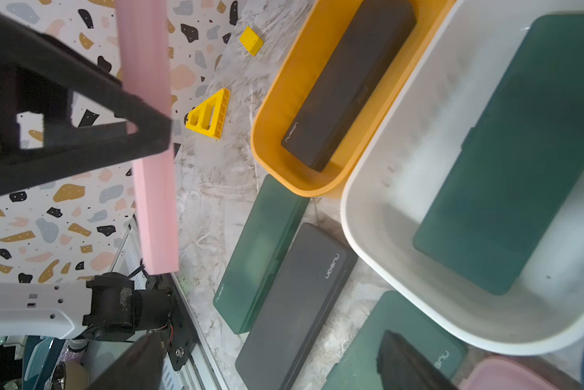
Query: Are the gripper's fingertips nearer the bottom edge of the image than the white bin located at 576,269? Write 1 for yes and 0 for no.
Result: 1.
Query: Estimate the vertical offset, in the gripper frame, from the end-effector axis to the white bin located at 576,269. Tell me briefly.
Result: It's 3.6 centimeters down in the gripper's frame.
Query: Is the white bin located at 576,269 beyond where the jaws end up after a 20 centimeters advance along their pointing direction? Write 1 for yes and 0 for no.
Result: 0
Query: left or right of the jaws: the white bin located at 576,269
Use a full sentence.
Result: Aligning the TCP with the white bin located at 576,269 requires a shift to the right.
